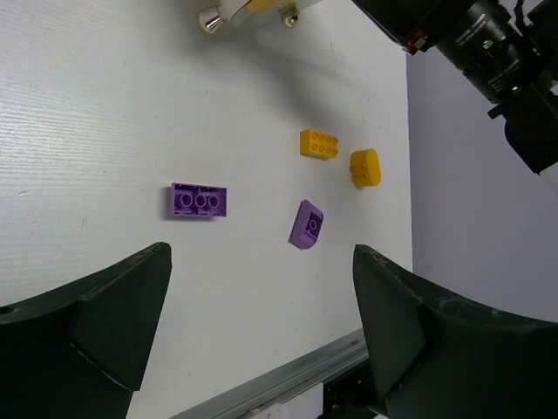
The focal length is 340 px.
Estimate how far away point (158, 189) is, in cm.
34.0
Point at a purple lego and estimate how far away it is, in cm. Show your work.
Pixel: (305, 235)
Edges: (300, 248), (314, 206)
Size in pixels = √((314 − 300)² + (248 − 206)²) = 44 px
Real size ≈ 6.2 cm
Distance from the camera = focal length × real size ÷ size in pixels = 340 × 6.2 ÷ 44 = 47.9 cm
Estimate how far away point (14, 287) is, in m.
0.257
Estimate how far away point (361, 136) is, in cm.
60.4
